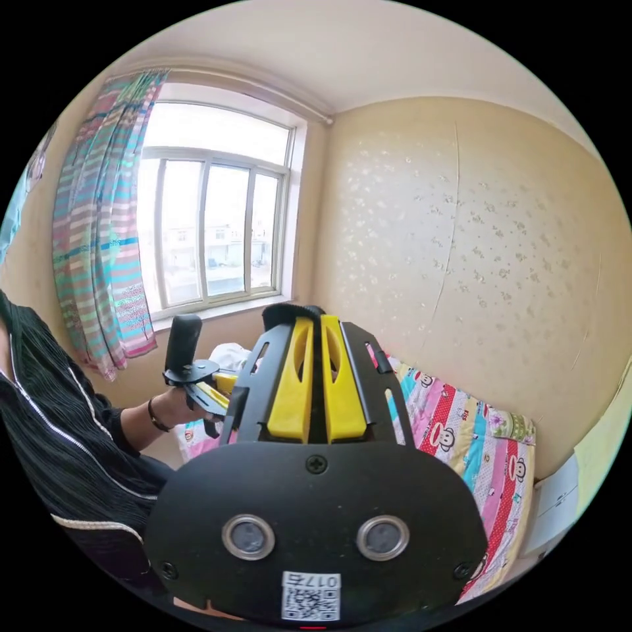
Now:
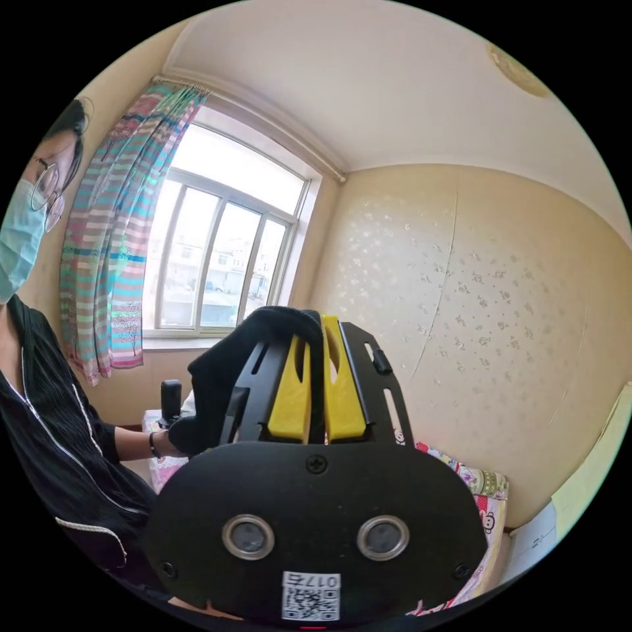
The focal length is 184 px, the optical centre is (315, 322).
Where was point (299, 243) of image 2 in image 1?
[295, 193]
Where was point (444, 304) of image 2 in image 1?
[459, 236]
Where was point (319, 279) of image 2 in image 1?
[322, 226]
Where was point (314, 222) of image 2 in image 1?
[307, 169]
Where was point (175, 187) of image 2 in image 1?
[153, 163]
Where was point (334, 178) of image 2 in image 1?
[320, 121]
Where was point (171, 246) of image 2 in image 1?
[162, 221]
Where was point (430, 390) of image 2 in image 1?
[453, 329]
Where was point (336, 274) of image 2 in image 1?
[339, 218]
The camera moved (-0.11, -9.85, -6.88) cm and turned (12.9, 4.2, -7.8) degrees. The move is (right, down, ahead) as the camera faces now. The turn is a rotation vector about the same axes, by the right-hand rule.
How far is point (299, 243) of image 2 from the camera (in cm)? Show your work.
In image 1: (295, 193)
Lens distortion: too large to triangulate
Depth by eye ≈ 201.6 cm
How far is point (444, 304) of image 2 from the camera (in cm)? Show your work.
In image 1: (459, 236)
Lens distortion: too large to triangulate
Depth by eye ≈ 131.5 cm
